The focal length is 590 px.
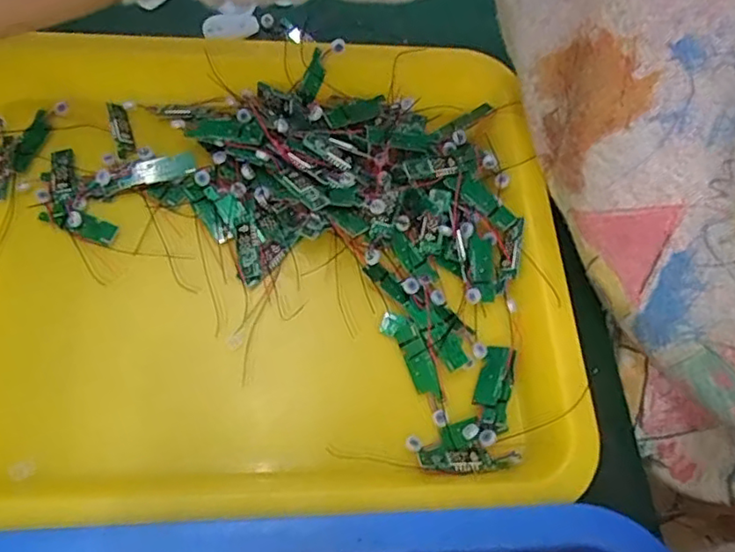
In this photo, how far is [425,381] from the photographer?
0.30 metres

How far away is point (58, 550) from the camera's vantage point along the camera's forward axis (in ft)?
0.72

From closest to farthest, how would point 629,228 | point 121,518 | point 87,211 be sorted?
point 121,518, point 629,228, point 87,211

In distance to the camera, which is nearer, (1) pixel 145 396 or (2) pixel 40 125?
(1) pixel 145 396

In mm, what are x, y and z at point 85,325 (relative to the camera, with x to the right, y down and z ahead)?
(-144, 25, 294)

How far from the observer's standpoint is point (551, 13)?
256mm

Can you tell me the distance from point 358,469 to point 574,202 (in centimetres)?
15.6

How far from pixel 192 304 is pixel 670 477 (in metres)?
0.26

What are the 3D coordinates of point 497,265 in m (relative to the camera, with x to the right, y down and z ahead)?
(0.070, -0.006, 0.332)

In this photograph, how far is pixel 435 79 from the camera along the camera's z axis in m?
0.36

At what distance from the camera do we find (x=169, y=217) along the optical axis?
1.053 ft

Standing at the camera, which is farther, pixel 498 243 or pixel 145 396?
pixel 498 243

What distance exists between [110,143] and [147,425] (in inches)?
6.32

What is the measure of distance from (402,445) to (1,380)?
19.4 centimetres

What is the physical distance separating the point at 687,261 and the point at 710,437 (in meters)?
0.10

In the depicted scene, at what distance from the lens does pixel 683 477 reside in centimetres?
29.8

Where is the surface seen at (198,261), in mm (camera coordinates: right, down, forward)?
(-89, -8, 306)

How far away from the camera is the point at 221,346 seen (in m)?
0.30

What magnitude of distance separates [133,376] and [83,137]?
0.469ft

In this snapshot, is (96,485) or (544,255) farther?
(544,255)

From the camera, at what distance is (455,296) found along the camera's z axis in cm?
32.9

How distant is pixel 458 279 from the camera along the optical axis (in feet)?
1.08

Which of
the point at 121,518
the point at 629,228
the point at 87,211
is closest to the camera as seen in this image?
the point at 121,518
